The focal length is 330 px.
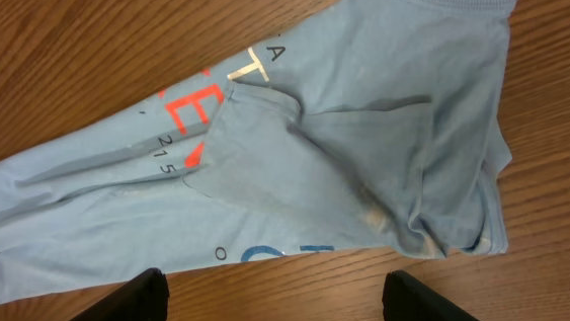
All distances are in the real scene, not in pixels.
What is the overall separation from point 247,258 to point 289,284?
5.2 cm

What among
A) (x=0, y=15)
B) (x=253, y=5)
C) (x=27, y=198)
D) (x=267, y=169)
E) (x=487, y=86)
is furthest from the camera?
(x=27, y=198)

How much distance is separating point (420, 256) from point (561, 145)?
0.126m

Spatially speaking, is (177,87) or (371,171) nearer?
(371,171)

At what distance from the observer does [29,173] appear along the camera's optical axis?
36.0cm

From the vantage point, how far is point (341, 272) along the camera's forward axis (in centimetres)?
31.7

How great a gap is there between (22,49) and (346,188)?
34.5cm

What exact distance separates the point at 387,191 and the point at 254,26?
0.548ft

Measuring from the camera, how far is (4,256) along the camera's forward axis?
0.430 metres

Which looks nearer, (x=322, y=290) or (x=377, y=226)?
(x=377, y=226)

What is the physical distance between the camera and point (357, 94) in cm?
24.5

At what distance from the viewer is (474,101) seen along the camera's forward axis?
0.767ft

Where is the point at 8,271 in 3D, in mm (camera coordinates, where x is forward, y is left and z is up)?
(439, 386, -156)

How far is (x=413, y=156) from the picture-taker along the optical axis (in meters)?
0.252

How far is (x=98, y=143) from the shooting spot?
33.3 centimetres

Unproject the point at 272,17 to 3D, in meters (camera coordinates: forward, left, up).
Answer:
(0.255, 0.009, 0.110)

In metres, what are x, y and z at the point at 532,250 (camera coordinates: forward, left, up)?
(0.266, -0.198, -0.072)

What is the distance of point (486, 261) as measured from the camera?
27.8cm

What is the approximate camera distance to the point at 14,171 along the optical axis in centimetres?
35.9

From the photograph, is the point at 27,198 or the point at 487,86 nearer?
the point at 487,86

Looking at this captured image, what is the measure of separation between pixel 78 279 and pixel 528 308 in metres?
0.492

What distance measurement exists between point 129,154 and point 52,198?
4.88 inches

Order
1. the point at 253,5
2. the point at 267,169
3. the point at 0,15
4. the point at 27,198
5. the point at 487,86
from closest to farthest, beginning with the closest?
the point at 487,86 < the point at 253,5 < the point at 267,169 < the point at 0,15 < the point at 27,198
